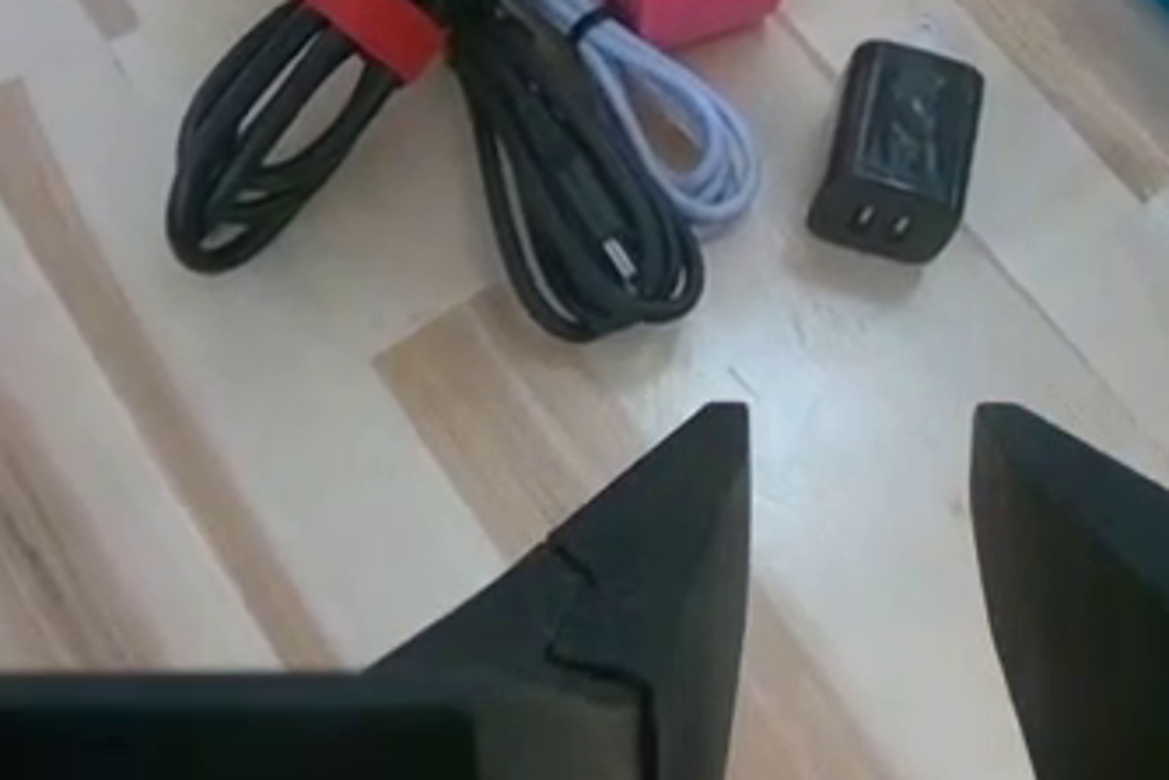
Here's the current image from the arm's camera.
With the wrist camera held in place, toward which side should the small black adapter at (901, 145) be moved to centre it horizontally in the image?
left
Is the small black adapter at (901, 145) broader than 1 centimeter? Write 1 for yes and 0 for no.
1
